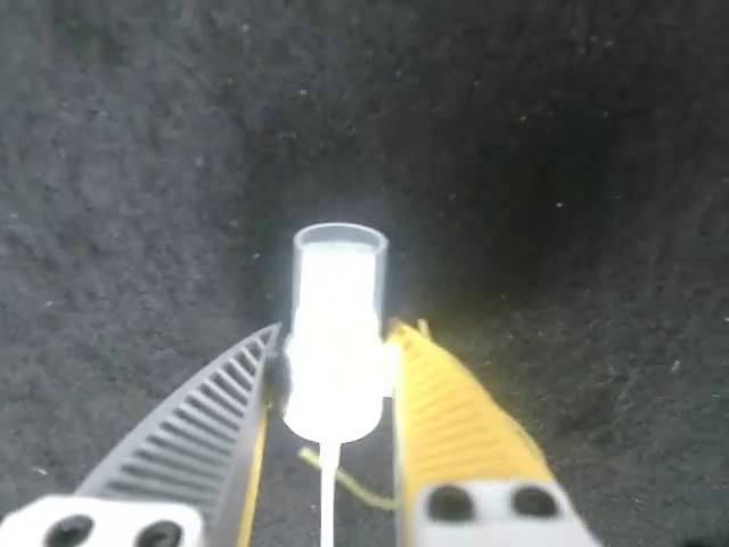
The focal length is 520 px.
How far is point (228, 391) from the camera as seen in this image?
0.101 m

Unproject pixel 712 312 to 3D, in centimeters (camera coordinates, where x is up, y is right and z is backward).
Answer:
(-1.1, 8.7, -12.5)

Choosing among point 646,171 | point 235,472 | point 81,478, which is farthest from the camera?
point 81,478

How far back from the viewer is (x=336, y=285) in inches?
3.89

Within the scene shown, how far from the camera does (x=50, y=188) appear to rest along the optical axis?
0.103m

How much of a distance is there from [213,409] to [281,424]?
3.9 cm

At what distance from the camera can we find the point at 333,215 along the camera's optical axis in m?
0.109

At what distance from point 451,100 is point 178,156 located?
0.054m

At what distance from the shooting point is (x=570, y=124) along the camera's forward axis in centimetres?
10.3

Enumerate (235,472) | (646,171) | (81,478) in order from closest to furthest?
1. (235,472)
2. (646,171)
3. (81,478)

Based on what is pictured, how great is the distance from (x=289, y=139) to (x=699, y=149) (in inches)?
3.30

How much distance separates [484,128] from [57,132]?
8.2 centimetres

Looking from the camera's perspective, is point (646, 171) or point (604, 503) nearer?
point (646, 171)

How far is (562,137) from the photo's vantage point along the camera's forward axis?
104mm

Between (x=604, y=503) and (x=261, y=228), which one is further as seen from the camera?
(x=604, y=503)

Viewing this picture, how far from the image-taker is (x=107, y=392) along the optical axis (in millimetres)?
126

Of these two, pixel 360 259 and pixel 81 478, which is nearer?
pixel 360 259

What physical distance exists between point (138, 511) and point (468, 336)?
79 millimetres

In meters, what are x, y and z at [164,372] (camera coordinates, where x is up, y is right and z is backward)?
(-0.025, -0.044, -0.124)

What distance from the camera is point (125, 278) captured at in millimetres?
112

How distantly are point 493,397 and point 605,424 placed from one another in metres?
0.033

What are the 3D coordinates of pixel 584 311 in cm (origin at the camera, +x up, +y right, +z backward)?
(-1.0, 5.5, -12.3)

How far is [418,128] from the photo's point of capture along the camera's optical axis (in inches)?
4.00
